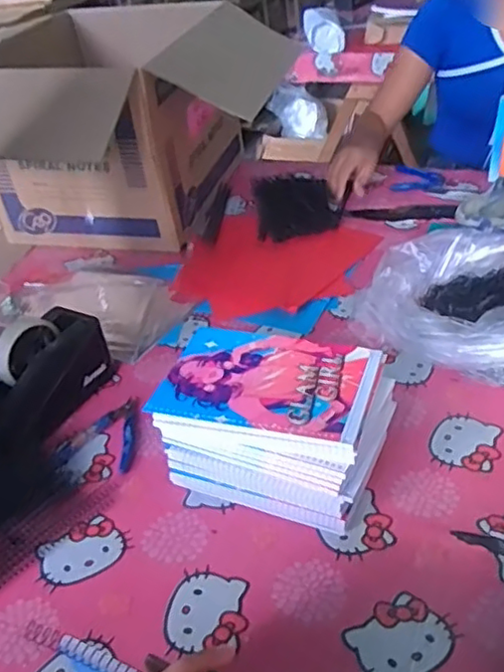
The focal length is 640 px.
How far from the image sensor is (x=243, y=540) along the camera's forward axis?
62.4 centimetres

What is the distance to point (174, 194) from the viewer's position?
43.65 inches

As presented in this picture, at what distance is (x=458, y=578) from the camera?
0.558 metres

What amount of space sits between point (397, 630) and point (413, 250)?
537 millimetres

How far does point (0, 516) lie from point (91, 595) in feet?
0.490

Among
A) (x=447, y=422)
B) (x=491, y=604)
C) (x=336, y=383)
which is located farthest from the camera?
(x=447, y=422)

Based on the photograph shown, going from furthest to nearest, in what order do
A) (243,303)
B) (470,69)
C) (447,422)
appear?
(470,69)
(243,303)
(447,422)

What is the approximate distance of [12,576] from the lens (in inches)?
24.41

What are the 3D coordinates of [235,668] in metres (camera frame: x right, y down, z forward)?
(-0.014, 0.283, 0.518)

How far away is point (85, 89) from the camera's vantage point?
987 millimetres

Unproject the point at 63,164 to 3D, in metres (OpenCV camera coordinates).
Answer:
(-0.308, -0.277, 1.081)

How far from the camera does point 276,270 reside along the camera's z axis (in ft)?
3.391

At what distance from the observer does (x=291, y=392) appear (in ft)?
2.060

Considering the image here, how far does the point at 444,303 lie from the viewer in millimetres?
845

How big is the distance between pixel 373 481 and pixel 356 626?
165mm

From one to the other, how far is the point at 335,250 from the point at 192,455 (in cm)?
53.5

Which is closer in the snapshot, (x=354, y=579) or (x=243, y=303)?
(x=354, y=579)

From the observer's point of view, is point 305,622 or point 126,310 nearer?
point 305,622

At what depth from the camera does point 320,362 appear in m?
0.660

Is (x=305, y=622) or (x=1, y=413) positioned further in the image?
(x=1, y=413)

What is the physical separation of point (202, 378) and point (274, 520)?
0.165m

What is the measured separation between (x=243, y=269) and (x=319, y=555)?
21.96 inches

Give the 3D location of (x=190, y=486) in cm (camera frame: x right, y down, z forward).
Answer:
(-6.6, 16.4, 67.8)
